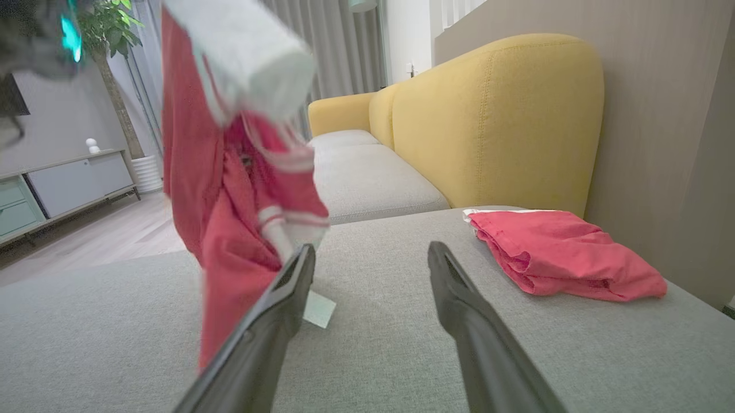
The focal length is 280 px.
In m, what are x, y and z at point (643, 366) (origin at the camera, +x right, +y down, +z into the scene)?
(0.215, 0.106, 0.210)

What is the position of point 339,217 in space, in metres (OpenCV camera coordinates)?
(-0.067, -0.028, 0.669)

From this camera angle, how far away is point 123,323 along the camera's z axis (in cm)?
31.3

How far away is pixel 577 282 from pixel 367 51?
3.669m

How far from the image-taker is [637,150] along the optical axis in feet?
1.840

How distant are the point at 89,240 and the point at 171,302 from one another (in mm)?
2143

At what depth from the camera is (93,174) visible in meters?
2.156

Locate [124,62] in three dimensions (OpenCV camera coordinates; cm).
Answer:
(-269.4, -185.5, 301.0)

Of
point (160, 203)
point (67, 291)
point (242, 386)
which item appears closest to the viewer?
point (242, 386)

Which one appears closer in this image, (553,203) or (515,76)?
(515,76)

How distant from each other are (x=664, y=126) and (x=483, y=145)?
32.4 centimetres

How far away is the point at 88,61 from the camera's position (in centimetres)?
255.1

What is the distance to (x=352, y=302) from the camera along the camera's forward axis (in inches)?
11.90

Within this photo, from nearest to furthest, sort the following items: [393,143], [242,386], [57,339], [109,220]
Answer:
1. [242,386]
2. [57,339]
3. [393,143]
4. [109,220]

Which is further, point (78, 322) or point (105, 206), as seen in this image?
point (105, 206)

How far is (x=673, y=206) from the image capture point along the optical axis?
1.673 feet

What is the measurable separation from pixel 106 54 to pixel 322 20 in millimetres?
2154

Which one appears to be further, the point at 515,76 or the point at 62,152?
the point at 62,152

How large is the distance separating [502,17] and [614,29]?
491mm

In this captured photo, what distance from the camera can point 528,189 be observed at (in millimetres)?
640

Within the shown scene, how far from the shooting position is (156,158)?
2.943 m

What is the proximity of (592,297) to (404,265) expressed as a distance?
0.640 feet

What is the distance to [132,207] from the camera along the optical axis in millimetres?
2436
